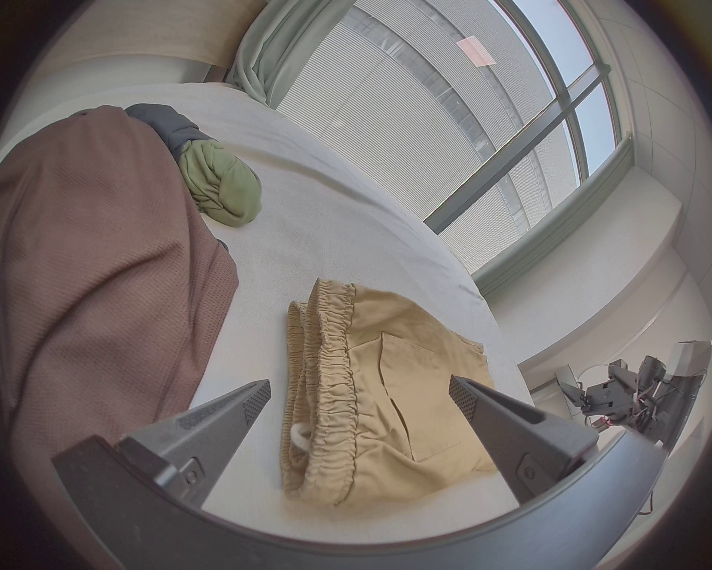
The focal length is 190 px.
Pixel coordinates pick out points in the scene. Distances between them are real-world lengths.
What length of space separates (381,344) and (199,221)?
210 mm

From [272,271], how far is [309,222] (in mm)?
127

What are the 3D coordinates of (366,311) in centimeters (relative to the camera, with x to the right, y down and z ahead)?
(0.9, 2.2, 16.4)

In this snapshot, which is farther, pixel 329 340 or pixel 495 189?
pixel 495 189

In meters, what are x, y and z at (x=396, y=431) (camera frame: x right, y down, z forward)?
(0.027, 0.099, 0.109)

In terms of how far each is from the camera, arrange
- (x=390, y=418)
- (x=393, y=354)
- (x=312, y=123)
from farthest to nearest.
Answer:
(x=312, y=123)
(x=393, y=354)
(x=390, y=418)

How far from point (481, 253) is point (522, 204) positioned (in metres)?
0.560

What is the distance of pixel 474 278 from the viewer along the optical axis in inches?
62.22

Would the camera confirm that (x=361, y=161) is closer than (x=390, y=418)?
No

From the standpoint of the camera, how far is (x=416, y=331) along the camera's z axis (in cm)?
23.1

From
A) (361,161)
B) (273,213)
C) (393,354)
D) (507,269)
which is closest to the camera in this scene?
(393,354)

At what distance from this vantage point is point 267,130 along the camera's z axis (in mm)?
433

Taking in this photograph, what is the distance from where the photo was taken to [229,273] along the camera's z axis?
0.146 metres

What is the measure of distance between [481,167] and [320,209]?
141.8 centimetres

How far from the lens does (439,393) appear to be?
20.6 centimetres

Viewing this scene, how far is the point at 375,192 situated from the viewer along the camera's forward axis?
2.567ft

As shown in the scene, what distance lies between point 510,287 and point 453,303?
1.690m

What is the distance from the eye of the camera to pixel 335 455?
8.2 cm

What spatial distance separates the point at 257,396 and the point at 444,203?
5.088 ft

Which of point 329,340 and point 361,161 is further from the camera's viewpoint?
point 361,161

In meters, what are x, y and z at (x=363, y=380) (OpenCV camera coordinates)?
(0.005, 0.069, 0.131)

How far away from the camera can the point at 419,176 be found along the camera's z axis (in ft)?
3.743

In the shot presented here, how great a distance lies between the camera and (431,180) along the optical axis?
3.832 ft
